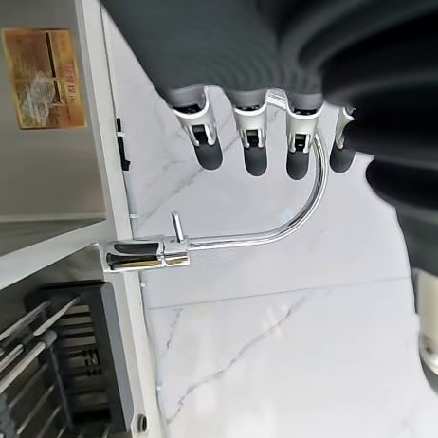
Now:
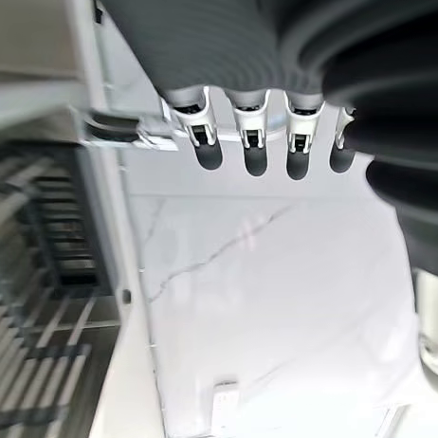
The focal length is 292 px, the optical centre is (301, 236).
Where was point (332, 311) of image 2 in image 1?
[368, 411]
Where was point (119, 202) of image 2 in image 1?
[139, 319]
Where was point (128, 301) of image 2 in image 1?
[143, 429]
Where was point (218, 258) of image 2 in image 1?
[238, 364]
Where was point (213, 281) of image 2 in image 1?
[234, 390]
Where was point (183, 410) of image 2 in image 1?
out of view
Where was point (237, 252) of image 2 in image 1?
[257, 355]
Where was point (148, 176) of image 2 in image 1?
[166, 290]
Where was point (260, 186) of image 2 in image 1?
[275, 284]
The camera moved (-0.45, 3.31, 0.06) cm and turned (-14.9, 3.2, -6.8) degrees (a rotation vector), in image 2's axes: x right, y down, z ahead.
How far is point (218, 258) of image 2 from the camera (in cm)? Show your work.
Match in image 1: (238, 364)
Lens distortion: small
With the camera's turn undone = (238, 364) rotated by (14.9, -3.2, 6.8) degrees = (216, 274)
Disparity in y = 274 − 258 = 16 px
Pixels from centre = 274 − 236 = 38 px
Depth = (focal length × move down − pixels from centre × move ahead) / disparity = (292 × 3.31 − 38 × 0.06) / 16 = (966.52 − 2.28) / 16 = 964.24 / 16 = 60.3 cm
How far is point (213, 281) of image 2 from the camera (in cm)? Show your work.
Match in image 1: (234, 390)
Lens distortion: small
With the camera's turn undone = (234, 390) rotated by (14.9, -3.2, 6.8) degrees = (211, 296)
Disparity in y = 296 − 281 = 15 px
Pixels from centre = 296 − 236 = 60 px
Depth = (focal length × move down − pixels from centre × move ahead) / disparity = (292 × 3.31 − 60 × 0.06) / 15 = (966.52 − 3.6) / 15 = 962.92 / 15 = 64.2 cm
